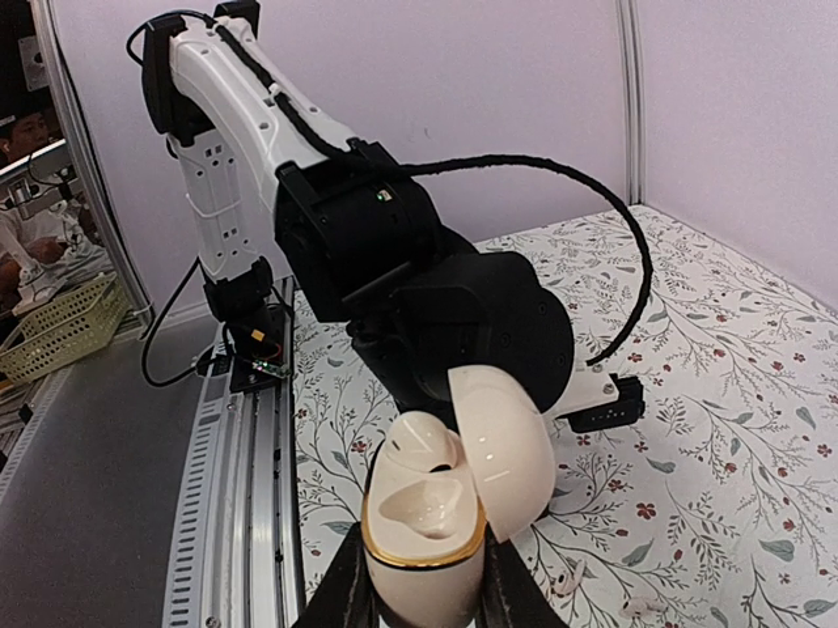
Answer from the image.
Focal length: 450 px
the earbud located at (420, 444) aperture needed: 1.4 centimetres.
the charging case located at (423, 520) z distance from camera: 7.4 centimetres.
